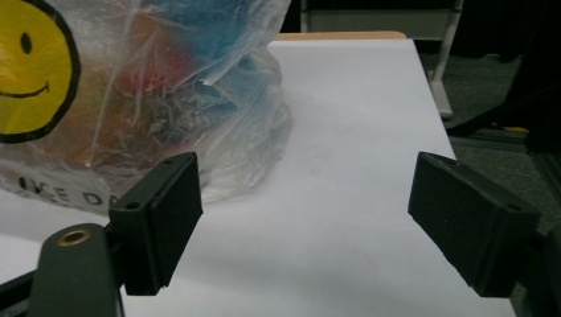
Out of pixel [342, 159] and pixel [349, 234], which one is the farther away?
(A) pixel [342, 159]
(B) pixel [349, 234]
A
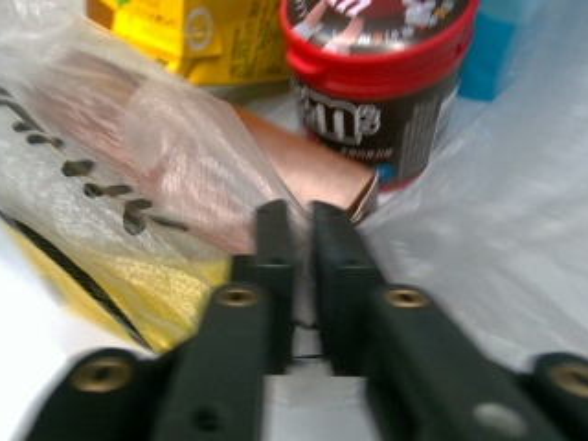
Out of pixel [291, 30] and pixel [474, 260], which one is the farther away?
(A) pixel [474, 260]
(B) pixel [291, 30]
A
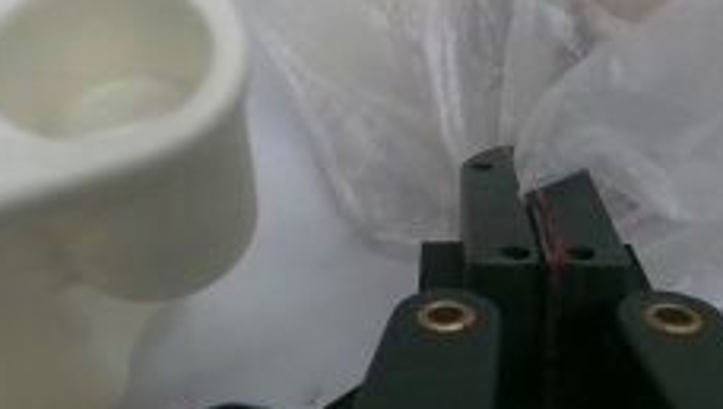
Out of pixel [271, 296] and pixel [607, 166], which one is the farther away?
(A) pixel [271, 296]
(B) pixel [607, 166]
A
